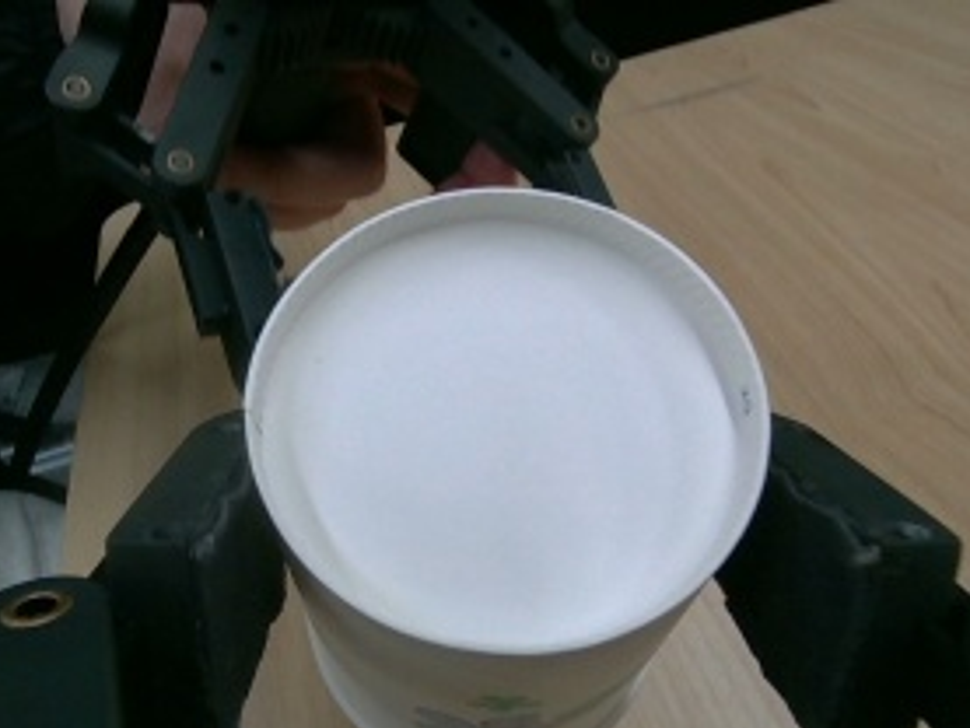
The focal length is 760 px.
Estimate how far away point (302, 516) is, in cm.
8.2
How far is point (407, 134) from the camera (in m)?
0.205
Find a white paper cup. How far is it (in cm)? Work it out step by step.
Position in the image: (506, 463)
Edges: (289, 549), (764, 390)
Size in pixels = √((764 - 289)² + (549 - 390)²) = 501 px
Real size ≈ 5.4 cm
Depth = focal length × real size / size in pixels = 760 × 5.4 / 501 = 8.2 cm
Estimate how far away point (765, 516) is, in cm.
8.4
